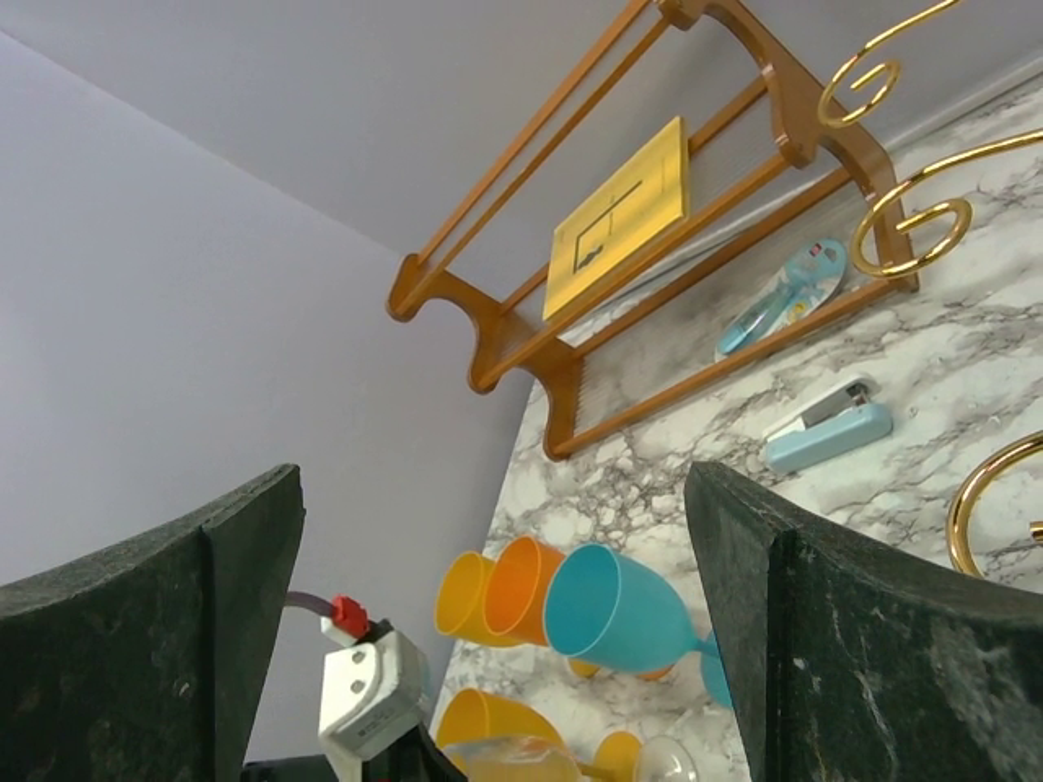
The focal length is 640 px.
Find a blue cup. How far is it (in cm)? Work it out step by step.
Location: (621, 601)
Edge pixels: (552, 584), (689, 653)
Apparent span = sqrt((689 - 552)^2 + (653 - 584)^2) = 153 px
Real span ≈ 11.0 cm
Distance = focal length * real span / apparent span = 640 * 11.0 / 153 = 46.0 cm
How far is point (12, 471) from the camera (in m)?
0.728
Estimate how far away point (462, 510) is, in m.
1.016
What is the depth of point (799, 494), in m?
0.538
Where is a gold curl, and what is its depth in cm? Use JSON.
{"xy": [892, 65], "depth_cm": 56.3}
